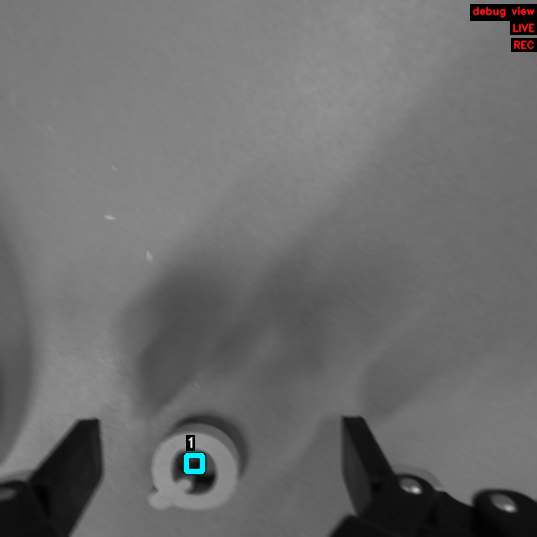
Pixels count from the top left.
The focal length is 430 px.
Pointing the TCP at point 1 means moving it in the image down.
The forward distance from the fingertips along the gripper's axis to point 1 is 0.3 in.
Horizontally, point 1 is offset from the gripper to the left.
